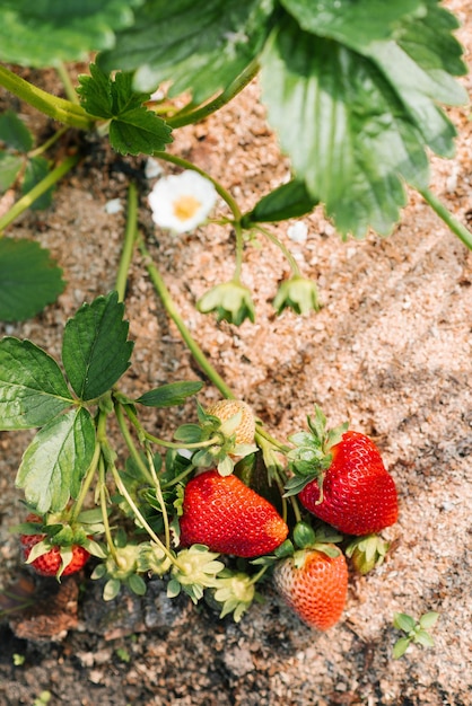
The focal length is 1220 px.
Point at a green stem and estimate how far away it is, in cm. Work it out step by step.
Pixel: (183, 327)
Edges: (140, 243), (227, 398)
Span in the image = sqrt((227 - 140)**2 + (398 - 243)**2) = 178 px
Actual span ~ 6.7 cm
Distance from the camera = focal length * actual span / span in the image = 1220 * 6.7 / 178 = 45.9 cm
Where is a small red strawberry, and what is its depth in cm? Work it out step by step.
Pixel: (343, 479)
Edges: (303, 432), (384, 527)
Span in the image = sqrt((384 - 303)**2 + (527 - 432)**2) = 125 px
Actual span ~ 4.4 cm
Distance from the camera = focal length * actual span / span in the image = 1220 * 4.4 / 125 = 42.9 cm
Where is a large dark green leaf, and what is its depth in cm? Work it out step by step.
Pixel: (96, 346)
Edges: (86, 399), (111, 292)
Span in the image = sqrt((111 - 86)**2 + (399 - 292)**2) = 110 px
Actual span ~ 3.8 cm
Distance from the camera = focal length * actual span / span in the image = 1220 * 3.8 / 110 = 42.1 cm
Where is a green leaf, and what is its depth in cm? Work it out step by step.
Pixel: (360, 117)
Edges: (308, 5), (390, 230)
Span in the image = sqrt((390 - 308)**2 + (230 - 5)**2) = 239 px
Actual span ~ 7.1 cm
Distance from the camera = focal length * actual span / span in the image = 1220 * 7.1 / 239 = 36.2 cm
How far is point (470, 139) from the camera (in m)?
0.466
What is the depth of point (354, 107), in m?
0.359
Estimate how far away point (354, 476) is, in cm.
42.6
